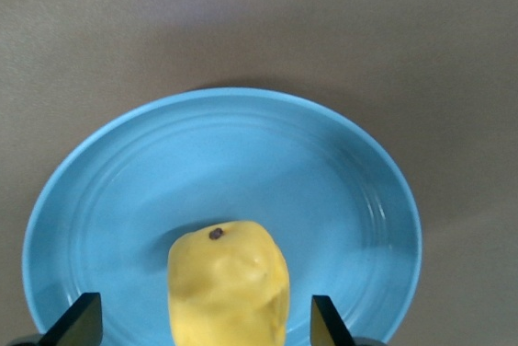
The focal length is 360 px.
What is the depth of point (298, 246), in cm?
19.7
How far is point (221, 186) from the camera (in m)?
0.18
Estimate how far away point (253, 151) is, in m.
0.18
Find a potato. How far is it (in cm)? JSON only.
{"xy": [229, 299], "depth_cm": 15.2}
